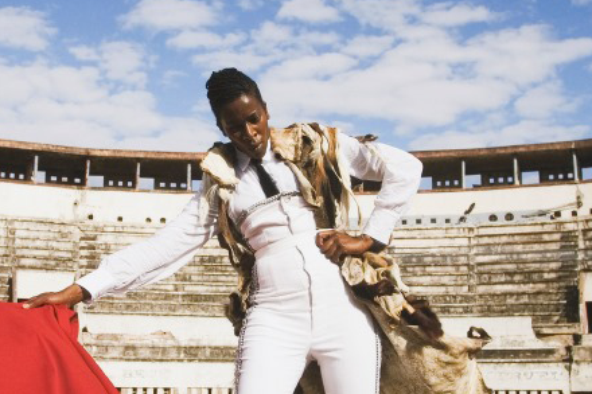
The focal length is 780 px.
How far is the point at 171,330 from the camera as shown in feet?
70.9

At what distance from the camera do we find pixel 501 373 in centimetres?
1857

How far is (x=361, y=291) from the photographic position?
12.1 ft

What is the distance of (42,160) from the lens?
28226 mm

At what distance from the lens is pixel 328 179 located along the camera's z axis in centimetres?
387

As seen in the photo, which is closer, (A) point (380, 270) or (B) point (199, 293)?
(A) point (380, 270)

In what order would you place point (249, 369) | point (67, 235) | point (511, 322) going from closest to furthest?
point (249, 369) → point (511, 322) → point (67, 235)

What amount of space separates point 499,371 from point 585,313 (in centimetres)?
474

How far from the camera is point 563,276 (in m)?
23.1

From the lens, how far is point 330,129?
395 cm

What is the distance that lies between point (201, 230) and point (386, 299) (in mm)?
965

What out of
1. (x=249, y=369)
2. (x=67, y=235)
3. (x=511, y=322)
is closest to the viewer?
(x=249, y=369)

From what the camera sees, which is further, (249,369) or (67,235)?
(67,235)

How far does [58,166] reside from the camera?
2852 cm

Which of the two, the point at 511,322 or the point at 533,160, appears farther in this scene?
the point at 533,160

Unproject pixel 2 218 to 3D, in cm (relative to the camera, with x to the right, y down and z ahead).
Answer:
(-960, 71, 2503)

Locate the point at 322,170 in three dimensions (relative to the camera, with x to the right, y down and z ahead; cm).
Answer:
(12, -13, 385)

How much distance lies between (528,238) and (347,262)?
22.5 meters

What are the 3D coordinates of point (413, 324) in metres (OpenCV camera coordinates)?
(0.56, 0.61, 3.73)

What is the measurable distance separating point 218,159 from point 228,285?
816 inches

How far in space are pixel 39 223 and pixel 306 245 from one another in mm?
23339

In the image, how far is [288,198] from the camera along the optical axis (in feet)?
12.1

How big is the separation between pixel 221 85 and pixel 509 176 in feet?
89.5
